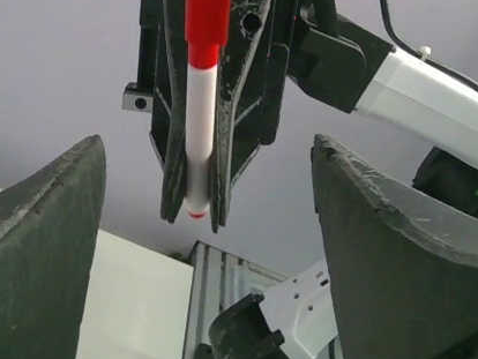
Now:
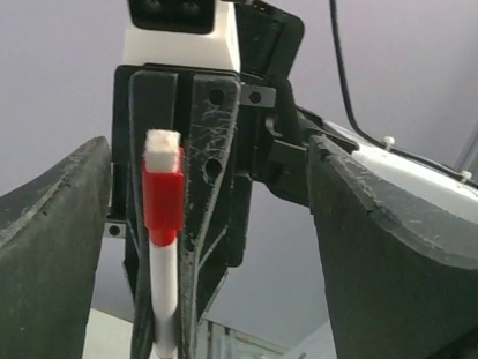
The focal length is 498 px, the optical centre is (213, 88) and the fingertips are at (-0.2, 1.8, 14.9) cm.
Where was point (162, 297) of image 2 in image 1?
[197, 134]
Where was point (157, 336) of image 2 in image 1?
[189, 185]
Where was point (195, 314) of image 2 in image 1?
[226, 175]
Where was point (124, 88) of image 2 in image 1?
out of view
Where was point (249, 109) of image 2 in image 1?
out of view
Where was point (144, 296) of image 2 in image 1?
[177, 141]
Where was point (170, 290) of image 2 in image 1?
[206, 128]
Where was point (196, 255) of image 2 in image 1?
[233, 107]
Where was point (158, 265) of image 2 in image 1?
[195, 94]
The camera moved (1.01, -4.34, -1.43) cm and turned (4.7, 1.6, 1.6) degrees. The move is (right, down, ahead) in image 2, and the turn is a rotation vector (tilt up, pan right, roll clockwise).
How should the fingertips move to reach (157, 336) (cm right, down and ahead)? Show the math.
Match in image 1: (189, 185)
Lens distortion: small
Corrected for the turn = (189, 185) rotated by (-4.7, -1.6, -1.6) degrees = (178, 229)
Parallax in y = 229 - 336 = -107 px
Pixels from centre = 229 - 88 = 141 px
Depth = (focal length · move down - pixels from centre · move ahead) / parallax = (498 · (-4.34) - 141 · (-1.43)) / (-107) = (-2161.32 - (-201.63)) / (-107) = -1959.69 / (-107) = 18.3 cm
Right of the camera = (x - centre x) · depth / focal length = (157 - 213) · 18.3 / 498 = -2.1 cm
Down from the camera = (y - centre y) · depth / focal length = (336 - 88) · 18.3 / 498 = 9.1 cm
From the fingertips = (right, down, depth) - fingertips = (-2.1, 9.1, 18.3) - (-0.2, 1.8, 14.9) = (-1.9, 7.3, 3.4) cm
Between the fingers? no
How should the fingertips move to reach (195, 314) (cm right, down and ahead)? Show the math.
Match in image 1: (226, 175)
Lens distortion: small
Corrected for the turn = (226, 175) rotated by (-4.7, -1.6, -1.6) degrees = (215, 218)
Parallax in y = 218 - 314 = -96 px
Pixels from centre = 218 - 88 = 130 px
Depth = (focal length · move down - pixels from centre · move ahead) / parallax = (498 · (-4.34) - 130 · (-1.43)) / (-96) = (-2161.32 - (-185.9)) / (-96) = -1975.42 / (-96) = 20.6 cm
Right of the camera = (x - centre x) · depth / focal length = (195 - 213) · 20.6 / 498 = -0.7 cm
Down from the camera = (y - centre y) · depth / focal length = (314 - 88) · 20.6 / 498 = 9.3 cm
From the fingertips = (right, down, depth) - fingertips = (-0.7, 9.3, 20.6) - (-0.2, 1.8, 14.9) = (-0.5, 7.5, 5.7) cm
Between the fingers? no
